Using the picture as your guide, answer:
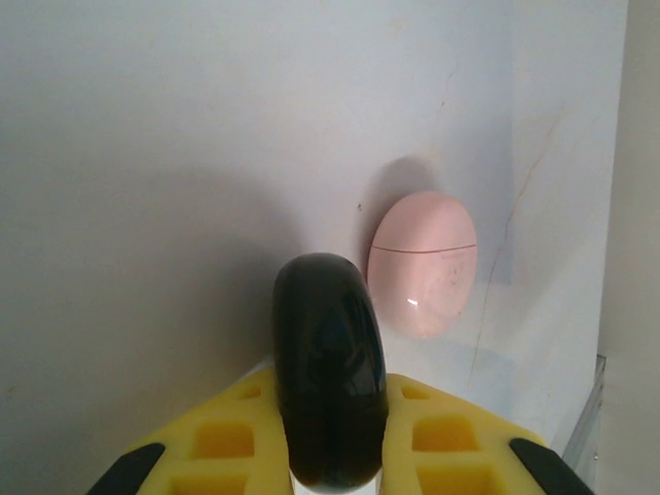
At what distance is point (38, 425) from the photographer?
2.74 inches

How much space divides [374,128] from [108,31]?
0.08 m

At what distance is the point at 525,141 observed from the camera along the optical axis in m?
0.22

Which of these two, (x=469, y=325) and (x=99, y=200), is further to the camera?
(x=469, y=325)

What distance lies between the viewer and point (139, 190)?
0.252ft

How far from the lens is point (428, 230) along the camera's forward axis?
0.400 feet

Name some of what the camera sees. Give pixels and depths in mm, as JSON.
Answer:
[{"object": "black disc", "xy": [327, 361], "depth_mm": 66}]

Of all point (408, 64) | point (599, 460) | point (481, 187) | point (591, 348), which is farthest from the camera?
point (599, 460)

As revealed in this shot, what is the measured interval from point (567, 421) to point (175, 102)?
47.0 cm

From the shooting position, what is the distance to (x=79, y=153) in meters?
0.07

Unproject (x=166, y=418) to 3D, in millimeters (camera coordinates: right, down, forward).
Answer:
(-36, 38, 87)

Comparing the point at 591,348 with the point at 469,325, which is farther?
the point at 591,348

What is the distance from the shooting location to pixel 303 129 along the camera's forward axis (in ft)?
0.34

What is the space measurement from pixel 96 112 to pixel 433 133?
0.11 metres

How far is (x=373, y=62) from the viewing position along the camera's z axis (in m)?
0.12

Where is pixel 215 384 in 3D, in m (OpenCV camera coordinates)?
(-0.027, 0.033, 0.095)

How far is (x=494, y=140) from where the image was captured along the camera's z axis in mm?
190

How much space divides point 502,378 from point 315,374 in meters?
0.21
